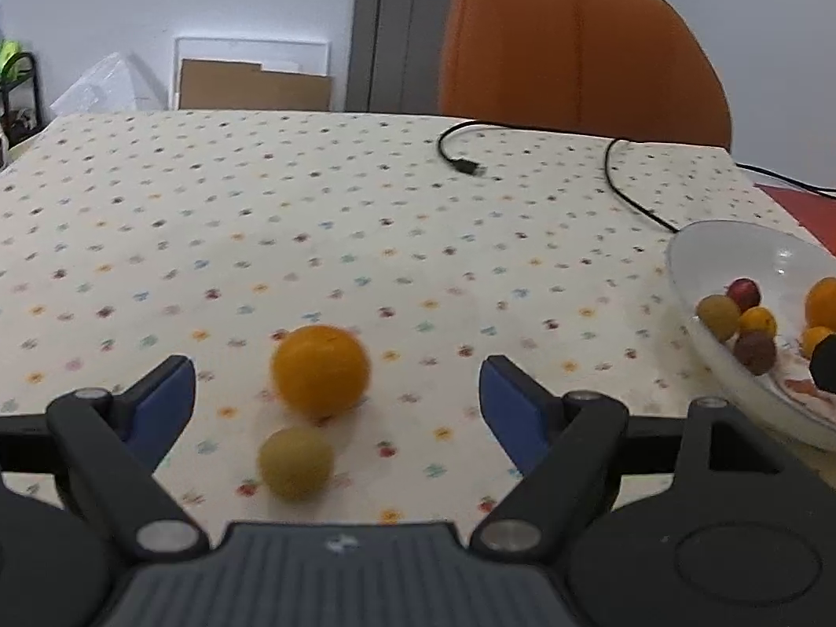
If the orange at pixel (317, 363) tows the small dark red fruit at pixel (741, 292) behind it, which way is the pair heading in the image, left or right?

Left

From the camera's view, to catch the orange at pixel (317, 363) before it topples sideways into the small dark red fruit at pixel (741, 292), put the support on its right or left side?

Right

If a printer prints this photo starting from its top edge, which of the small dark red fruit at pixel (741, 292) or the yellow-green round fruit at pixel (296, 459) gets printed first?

The small dark red fruit

